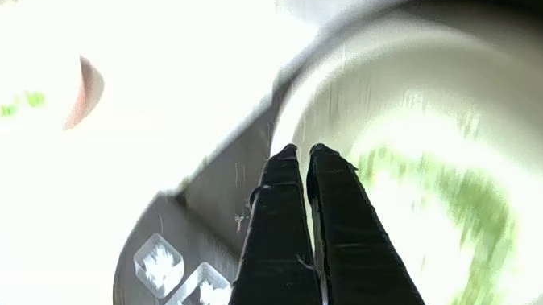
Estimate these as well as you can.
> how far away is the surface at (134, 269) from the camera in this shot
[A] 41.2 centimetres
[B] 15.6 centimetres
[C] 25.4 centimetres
[C]
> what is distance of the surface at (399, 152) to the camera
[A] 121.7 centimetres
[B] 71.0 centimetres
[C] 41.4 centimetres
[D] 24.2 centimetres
[C]
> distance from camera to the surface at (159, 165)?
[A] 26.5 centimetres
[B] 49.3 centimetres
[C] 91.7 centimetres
[B]
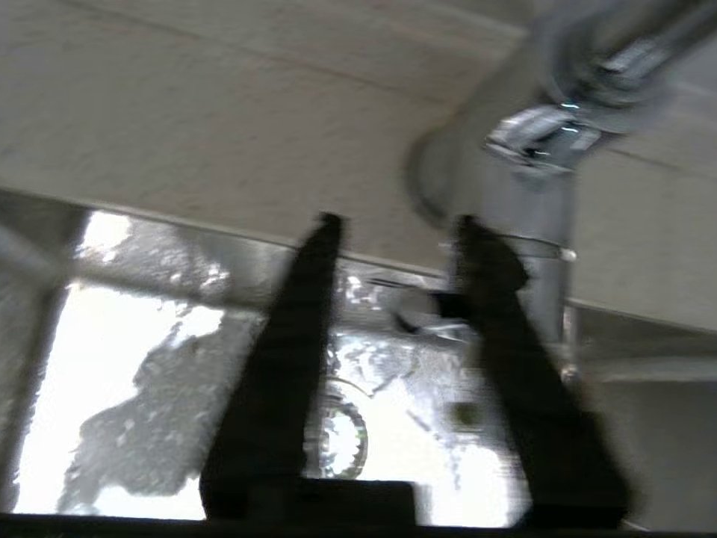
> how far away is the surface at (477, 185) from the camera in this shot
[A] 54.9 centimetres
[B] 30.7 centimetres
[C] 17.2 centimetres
[C]
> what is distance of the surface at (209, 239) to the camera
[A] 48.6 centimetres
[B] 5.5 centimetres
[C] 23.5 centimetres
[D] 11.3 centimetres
[C]
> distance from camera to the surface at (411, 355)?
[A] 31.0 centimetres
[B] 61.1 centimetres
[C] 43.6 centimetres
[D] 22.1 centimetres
[C]
